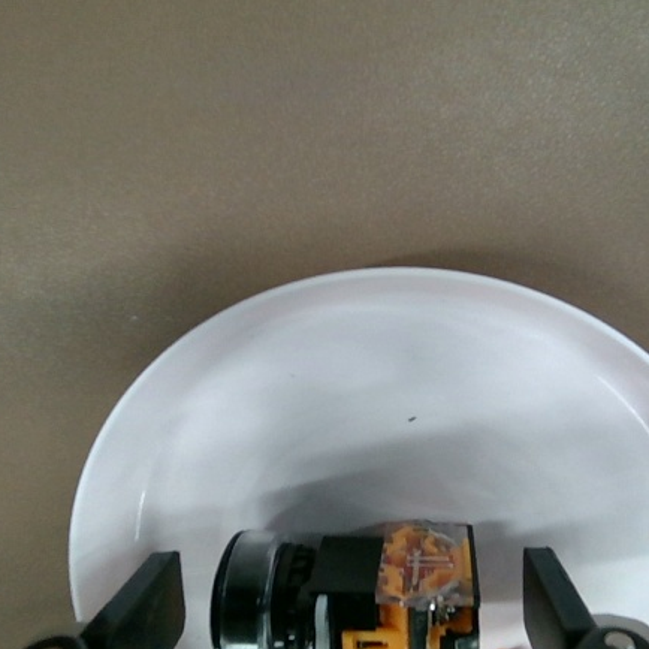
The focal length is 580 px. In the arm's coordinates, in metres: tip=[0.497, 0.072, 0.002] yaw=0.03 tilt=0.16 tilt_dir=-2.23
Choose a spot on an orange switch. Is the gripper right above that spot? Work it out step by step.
Orange switch: pixel (389, 607)
Spot straight below the gripper: (352, 559)
Offset right in the picture ≈ 0.012 m
Offset up in the picture ≈ 0.002 m
Picture right, in the arm's axes = (cos(yaw), sin(yaw)) = (cos(0.03), sin(0.03)) = (1.000, 0.030)
Picture up, in the arm's axes = (-sin(yaw), cos(yaw)) = (-0.030, 1.000)
Move = offset right × picture right + offset up × picture up = 0.012 × (1.000, 0.030) + 0.002 × (-0.030, 1.000) = (0.012, 0.002) m
Goal = tip + move = (0.497, 0.072) + (0.012, 0.002) = (0.509, 0.074) m
Distance to move = √(0.012² + 0.002²) = 0.012 m
Lined up (within 0.02 m)? 0.012 < 0.02, so yes
